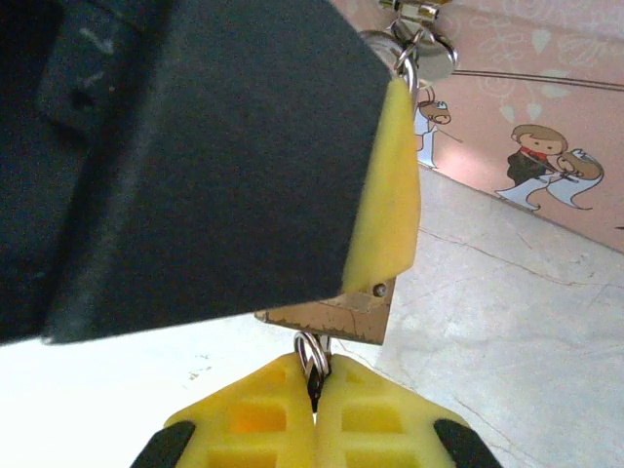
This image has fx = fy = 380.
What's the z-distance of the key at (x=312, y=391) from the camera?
7.5 centimetres.
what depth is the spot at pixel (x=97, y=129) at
4.1 centimetres.
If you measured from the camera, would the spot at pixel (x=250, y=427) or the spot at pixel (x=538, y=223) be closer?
The spot at pixel (x=250, y=427).
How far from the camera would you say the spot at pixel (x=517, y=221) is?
13.2 centimetres.
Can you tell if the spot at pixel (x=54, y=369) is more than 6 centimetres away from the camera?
Yes.
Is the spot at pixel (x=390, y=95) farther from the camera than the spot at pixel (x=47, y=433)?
No.
